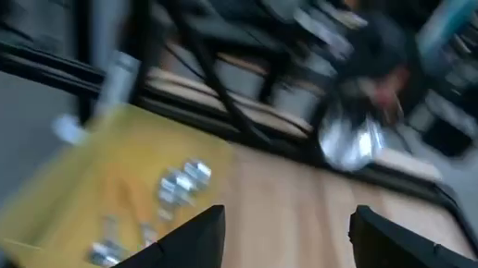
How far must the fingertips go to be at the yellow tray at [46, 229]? 14.0 inches
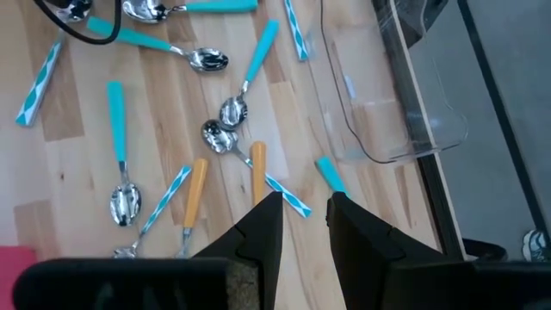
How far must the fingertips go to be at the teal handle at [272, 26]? 15.7 inches
